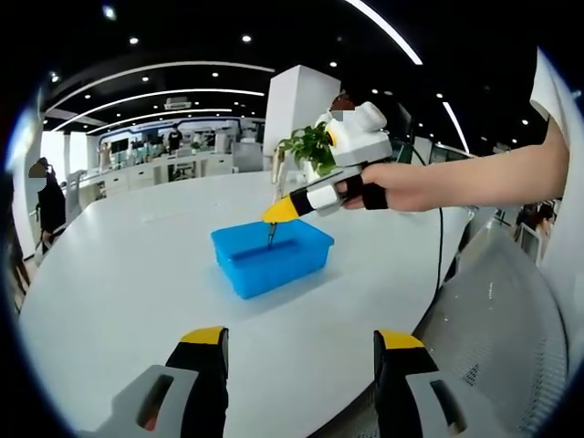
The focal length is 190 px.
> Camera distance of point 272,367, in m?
0.165
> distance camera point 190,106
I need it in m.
3.468
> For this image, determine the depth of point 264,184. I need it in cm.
86.9
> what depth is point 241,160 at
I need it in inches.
95.8
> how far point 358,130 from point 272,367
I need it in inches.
10.8
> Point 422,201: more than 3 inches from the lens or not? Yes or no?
yes
